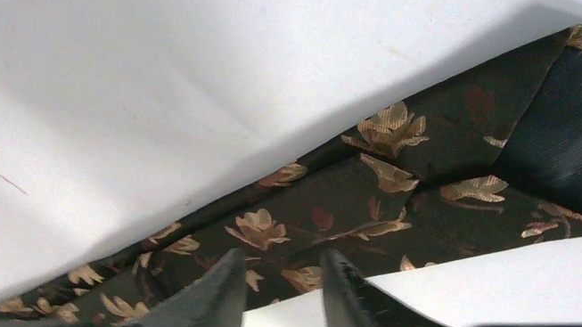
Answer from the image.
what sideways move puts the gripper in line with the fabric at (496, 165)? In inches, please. 3.2 inches right or so.
